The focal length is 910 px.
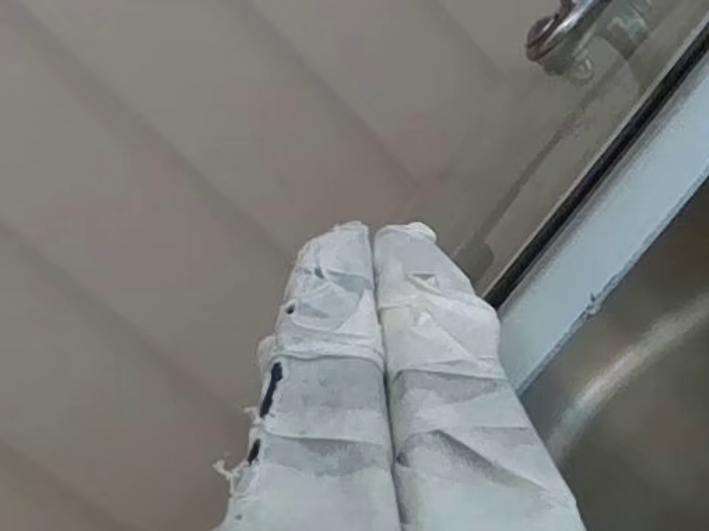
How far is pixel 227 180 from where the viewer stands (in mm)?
439

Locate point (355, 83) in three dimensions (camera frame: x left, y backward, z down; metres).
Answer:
(0.000, -0.469, -0.092)

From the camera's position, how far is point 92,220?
405 mm

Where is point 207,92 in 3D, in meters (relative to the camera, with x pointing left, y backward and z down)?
(0.068, -0.423, -0.079)

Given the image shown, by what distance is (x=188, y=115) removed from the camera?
0.420 meters

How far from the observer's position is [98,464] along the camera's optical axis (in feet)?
1.404

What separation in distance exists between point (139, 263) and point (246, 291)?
0.203 ft

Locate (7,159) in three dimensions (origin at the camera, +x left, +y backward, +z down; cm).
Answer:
(14.6, -37.8, -4.4)

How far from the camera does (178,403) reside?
0.448m

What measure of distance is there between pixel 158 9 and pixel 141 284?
124 millimetres

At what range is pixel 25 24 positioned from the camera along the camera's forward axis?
14.63 inches

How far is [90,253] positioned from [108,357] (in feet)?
0.167

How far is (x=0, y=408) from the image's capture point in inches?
15.54

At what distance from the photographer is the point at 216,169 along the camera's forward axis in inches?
17.13

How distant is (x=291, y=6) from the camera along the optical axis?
437 millimetres
